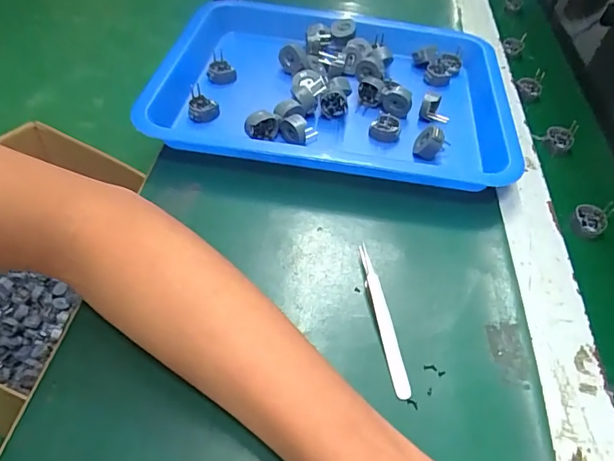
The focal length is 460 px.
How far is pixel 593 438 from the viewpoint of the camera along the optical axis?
0.846 ft

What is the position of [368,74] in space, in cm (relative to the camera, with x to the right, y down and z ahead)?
(6.2, -15.5, 45.9)

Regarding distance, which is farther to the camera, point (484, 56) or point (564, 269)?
point (484, 56)

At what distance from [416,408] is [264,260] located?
0.461ft

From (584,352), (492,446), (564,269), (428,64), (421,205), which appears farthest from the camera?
(428,64)

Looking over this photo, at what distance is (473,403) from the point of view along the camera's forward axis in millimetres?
266

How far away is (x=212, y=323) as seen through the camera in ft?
0.76

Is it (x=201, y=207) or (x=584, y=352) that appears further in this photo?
(x=201, y=207)

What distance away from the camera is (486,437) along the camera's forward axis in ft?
0.83

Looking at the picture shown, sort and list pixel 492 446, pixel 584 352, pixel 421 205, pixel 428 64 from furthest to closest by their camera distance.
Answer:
pixel 428 64 > pixel 421 205 > pixel 584 352 > pixel 492 446

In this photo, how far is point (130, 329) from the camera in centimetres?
25.9

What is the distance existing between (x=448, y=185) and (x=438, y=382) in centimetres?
18.6

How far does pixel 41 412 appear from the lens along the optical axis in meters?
0.26

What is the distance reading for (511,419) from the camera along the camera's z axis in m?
0.26

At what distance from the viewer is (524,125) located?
0.46m

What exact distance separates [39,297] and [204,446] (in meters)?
0.73

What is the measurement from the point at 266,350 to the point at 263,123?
0.24 meters

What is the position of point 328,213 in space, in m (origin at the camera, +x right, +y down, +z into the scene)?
(0.018, -0.014, 0.373)

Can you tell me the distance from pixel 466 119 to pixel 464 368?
0.28 metres

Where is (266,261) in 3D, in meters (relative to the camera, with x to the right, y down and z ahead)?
(-0.029, 0.022, 0.327)

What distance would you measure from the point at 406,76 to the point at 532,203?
23.4 centimetres

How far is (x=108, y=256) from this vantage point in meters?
0.24

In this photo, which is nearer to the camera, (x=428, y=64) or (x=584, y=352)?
(x=584, y=352)
